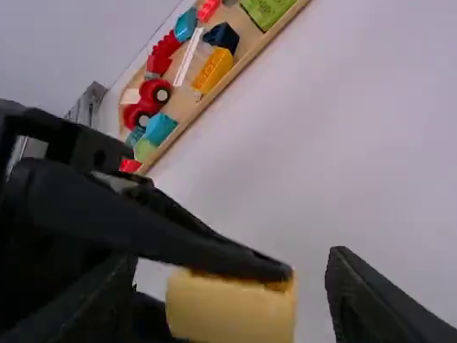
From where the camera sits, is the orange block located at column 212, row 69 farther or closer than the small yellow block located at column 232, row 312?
farther
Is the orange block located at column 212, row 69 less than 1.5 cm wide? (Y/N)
N
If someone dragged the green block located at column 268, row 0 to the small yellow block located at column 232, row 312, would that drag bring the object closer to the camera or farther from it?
closer
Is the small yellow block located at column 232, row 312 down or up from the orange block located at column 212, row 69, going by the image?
down
